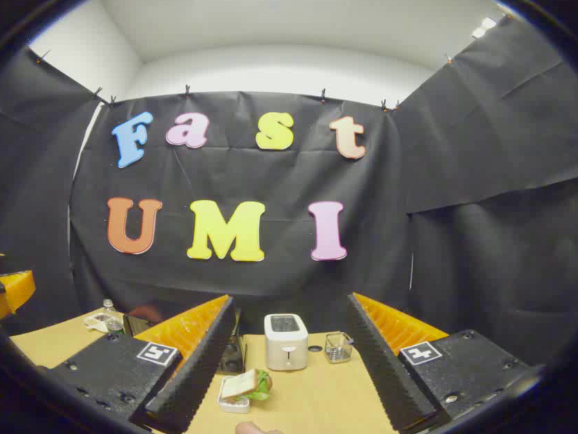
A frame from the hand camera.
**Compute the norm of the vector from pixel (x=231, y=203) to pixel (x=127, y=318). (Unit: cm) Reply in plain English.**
The vector from pixel (x=231, y=203) to pixel (x=127, y=318) has a length of 73.5 cm.

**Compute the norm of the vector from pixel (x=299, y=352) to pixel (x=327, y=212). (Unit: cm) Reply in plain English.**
The vector from pixel (x=299, y=352) to pixel (x=327, y=212) has a length of 69.5 cm.

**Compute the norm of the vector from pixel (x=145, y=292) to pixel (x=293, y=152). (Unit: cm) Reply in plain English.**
The vector from pixel (x=145, y=292) to pixel (x=293, y=152) has a length of 110.2 cm.

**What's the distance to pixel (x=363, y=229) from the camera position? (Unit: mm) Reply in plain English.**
The z-distance from the camera to pixel (x=363, y=229) is 1035 mm.

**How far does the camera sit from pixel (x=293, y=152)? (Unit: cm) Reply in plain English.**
Along the camera's viewing axis, pixel (x=293, y=152) is 110.0 cm out.

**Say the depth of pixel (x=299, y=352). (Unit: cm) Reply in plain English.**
In this image, the depth of pixel (x=299, y=352) is roughly 52.4 cm.

